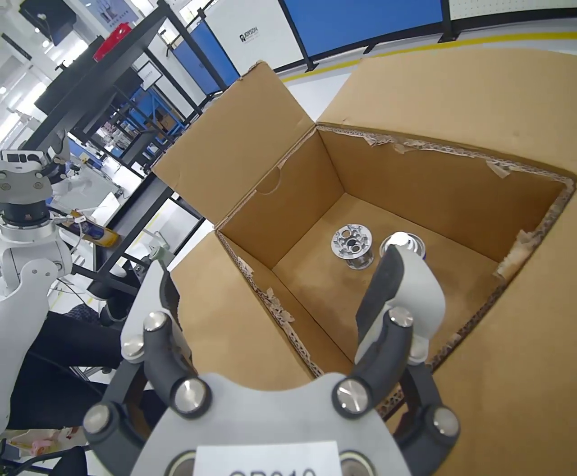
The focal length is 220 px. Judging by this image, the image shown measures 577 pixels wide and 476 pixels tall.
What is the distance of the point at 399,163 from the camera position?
26.5cm

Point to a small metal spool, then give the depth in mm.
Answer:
(352, 246), 317 mm

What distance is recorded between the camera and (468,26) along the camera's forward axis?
4.461ft

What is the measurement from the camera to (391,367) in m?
0.064

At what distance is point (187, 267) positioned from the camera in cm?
32.1

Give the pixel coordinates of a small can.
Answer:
[412,246]

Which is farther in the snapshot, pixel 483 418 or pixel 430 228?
pixel 430 228

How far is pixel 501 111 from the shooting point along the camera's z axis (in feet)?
0.573

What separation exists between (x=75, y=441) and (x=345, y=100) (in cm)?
118.7

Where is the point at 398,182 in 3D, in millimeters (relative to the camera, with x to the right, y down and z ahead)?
(162, -83, 293)

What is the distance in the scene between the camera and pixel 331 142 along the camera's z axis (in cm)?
33.8

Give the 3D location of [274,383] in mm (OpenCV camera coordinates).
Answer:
(-5, 112, 176)

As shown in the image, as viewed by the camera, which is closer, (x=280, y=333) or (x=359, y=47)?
(x=280, y=333)

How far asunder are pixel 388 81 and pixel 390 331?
0.331m

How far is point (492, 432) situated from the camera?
10.7 centimetres

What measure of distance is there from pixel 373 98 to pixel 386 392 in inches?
13.21

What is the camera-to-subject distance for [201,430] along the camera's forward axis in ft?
0.184

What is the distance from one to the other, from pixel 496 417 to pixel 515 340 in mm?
44

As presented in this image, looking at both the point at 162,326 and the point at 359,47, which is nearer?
the point at 162,326
